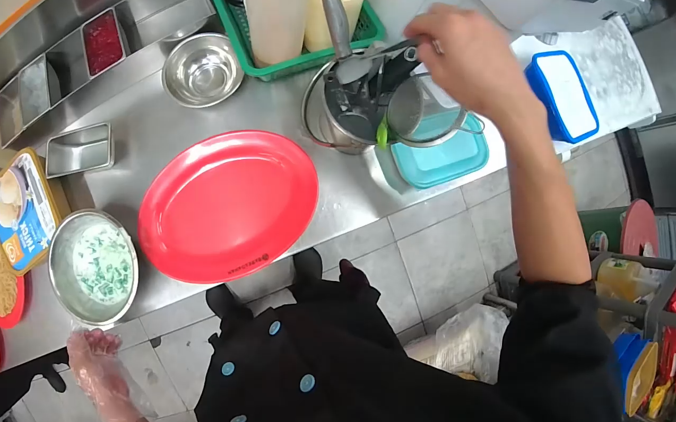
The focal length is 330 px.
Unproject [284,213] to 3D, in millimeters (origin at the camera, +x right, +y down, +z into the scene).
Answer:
(-80, 4, 484)

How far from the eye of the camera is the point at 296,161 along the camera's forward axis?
1.600ft

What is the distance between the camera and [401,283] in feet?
4.64

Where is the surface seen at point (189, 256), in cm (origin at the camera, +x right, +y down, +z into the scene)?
(-22.4, 6.6, 45.6)

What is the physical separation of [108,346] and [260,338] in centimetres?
26.6

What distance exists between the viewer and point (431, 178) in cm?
50.4

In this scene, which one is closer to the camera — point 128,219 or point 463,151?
point 128,219

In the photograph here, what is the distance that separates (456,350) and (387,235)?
0.57 m

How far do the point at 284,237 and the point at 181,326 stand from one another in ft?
3.59

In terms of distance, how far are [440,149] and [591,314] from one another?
1.127 feet

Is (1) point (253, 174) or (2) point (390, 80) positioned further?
(1) point (253, 174)

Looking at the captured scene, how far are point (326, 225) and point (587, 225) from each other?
1692mm

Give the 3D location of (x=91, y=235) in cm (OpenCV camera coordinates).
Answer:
(-39.9, 2.9, 42.1)

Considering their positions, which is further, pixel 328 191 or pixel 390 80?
pixel 328 191

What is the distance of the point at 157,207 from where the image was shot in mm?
448

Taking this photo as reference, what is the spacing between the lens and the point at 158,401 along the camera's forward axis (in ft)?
3.91

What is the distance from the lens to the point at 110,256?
42.2 cm

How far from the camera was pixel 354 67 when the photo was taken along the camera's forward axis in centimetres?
37.7

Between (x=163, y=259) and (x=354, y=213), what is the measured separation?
12.19 inches

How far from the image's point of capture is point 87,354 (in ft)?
1.06

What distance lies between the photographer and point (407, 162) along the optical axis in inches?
19.54
